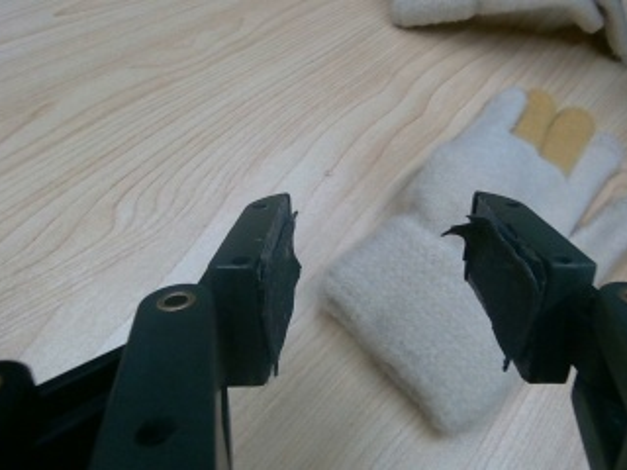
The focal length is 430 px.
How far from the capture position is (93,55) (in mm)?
237

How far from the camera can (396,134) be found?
0.736ft

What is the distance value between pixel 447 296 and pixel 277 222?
91 millimetres

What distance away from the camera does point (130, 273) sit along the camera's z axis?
170mm

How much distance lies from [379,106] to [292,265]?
16.1 cm

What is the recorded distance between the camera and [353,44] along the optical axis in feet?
0.871

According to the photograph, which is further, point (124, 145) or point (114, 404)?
point (124, 145)

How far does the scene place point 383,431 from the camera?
145 mm

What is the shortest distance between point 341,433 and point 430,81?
0.203 metres

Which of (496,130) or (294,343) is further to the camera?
(496,130)

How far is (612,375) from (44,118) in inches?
9.42

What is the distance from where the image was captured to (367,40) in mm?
269

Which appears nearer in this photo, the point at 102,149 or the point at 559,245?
the point at 559,245

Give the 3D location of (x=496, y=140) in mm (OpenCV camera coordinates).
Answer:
(87, -45, 195)

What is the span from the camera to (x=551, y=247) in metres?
0.077

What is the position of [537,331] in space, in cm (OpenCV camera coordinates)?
(4.2, 1.8, 7.5)

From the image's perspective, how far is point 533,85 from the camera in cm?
26.0

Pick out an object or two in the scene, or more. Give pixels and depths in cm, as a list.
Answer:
- cuff (418, 302): 15.8 cm
